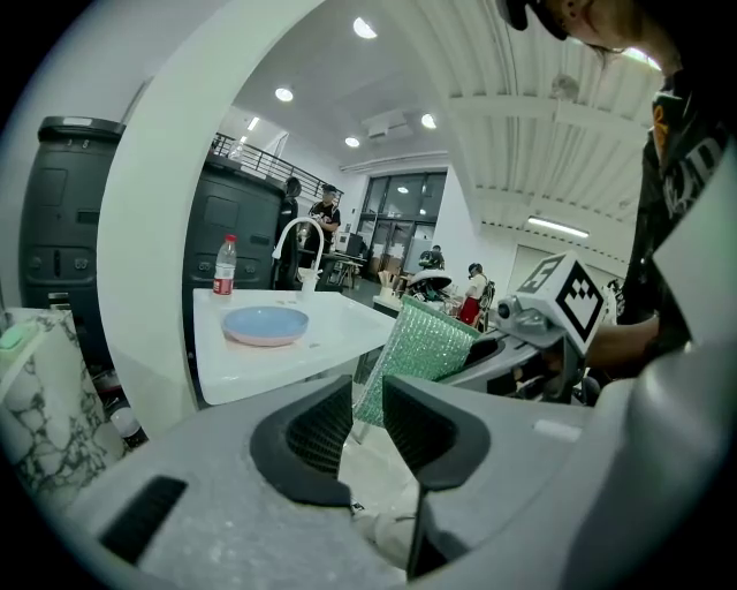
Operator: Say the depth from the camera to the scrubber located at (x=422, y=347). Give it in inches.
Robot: 6.0 inches
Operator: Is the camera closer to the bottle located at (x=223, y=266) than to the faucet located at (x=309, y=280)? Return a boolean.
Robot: true
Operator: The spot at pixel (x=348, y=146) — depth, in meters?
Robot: 5.712 meters
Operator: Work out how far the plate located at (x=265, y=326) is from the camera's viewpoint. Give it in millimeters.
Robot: 498 millimeters
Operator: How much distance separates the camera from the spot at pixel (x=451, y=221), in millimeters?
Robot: 4734 millimeters
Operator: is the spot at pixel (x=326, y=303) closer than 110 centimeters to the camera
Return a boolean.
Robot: true
